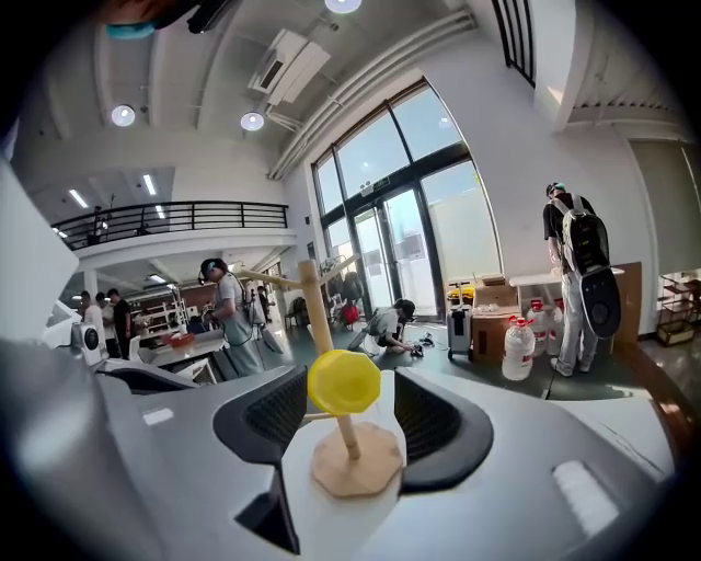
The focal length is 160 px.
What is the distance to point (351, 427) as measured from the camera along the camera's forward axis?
21.4 cm

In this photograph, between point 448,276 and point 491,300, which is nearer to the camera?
point 491,300

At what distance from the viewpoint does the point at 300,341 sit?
318.3 cm

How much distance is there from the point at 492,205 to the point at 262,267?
7010mm

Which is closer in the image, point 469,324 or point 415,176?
point 469,324

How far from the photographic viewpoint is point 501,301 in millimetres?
1395

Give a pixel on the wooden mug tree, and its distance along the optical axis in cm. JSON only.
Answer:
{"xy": [315, 296], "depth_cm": 20.1}

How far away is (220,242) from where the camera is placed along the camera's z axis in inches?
125.34

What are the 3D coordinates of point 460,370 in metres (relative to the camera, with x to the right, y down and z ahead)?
(1.047, 0.822, 1.307)

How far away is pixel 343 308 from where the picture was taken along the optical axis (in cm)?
337.1

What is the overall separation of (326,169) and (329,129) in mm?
956

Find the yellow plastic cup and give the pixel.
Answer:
(345, 380)

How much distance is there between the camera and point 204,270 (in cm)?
128.0

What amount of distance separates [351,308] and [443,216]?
2.318 m

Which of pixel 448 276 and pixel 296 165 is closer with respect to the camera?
pixel 448 276

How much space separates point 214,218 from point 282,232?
5.812ft

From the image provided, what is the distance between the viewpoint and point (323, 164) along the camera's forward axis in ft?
12.299

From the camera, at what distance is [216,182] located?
10.450 feet

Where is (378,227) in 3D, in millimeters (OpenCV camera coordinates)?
(526, -1075, 3007)
